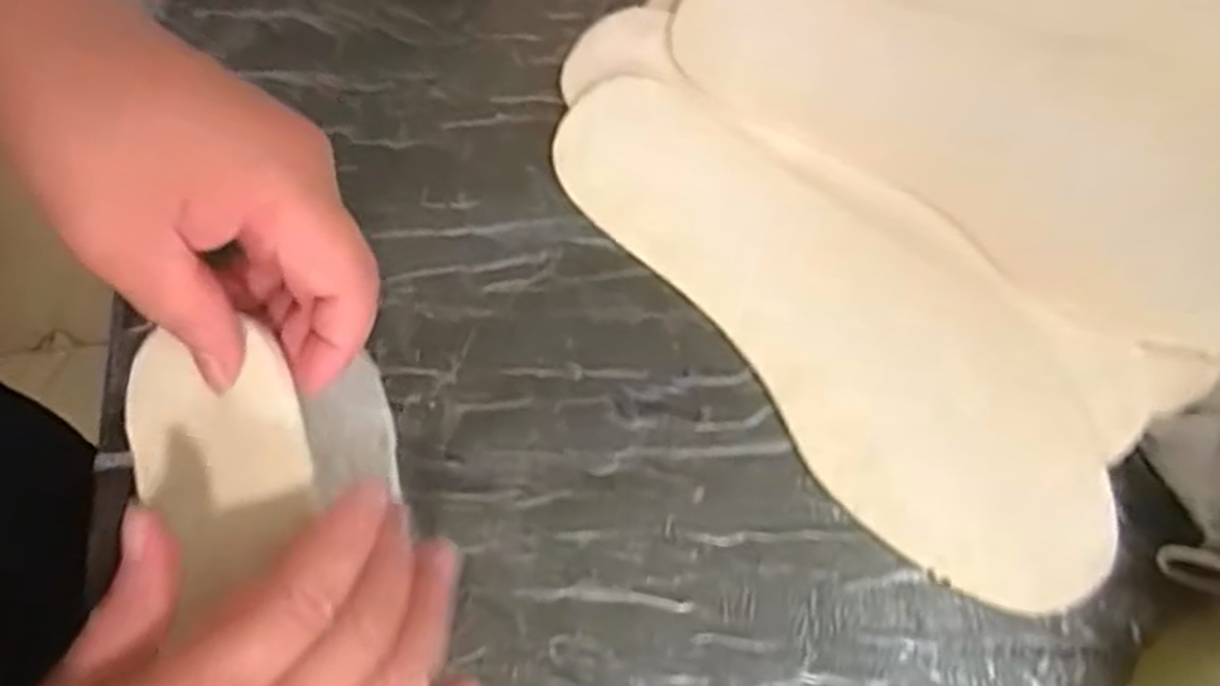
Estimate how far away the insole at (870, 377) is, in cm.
36.6
